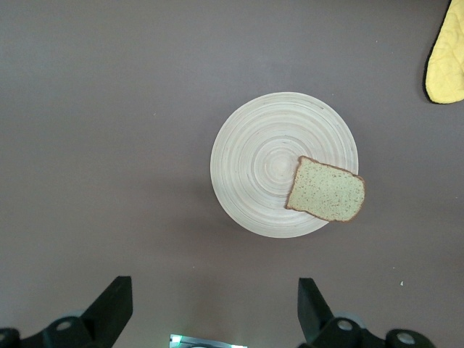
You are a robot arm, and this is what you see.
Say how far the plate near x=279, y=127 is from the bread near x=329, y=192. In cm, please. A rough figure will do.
Roughly 16 cm
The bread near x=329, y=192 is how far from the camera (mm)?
Roughly 558 mm
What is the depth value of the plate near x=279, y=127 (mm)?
Roughly 572 mm
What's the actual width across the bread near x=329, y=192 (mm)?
Roughly 139 mm
